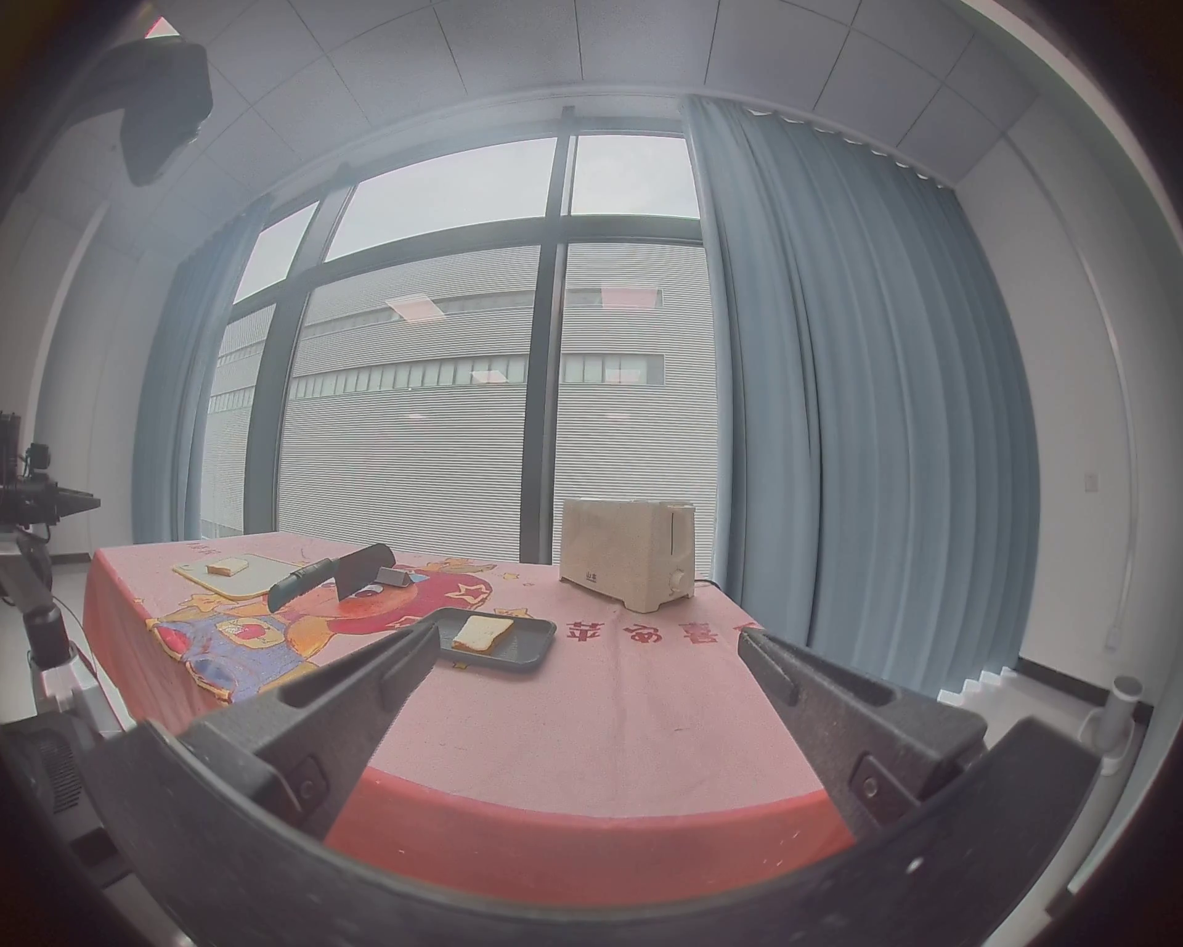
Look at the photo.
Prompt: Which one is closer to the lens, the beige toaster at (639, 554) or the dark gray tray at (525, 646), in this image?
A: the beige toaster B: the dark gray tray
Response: B

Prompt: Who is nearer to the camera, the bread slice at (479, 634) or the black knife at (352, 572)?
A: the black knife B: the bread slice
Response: B

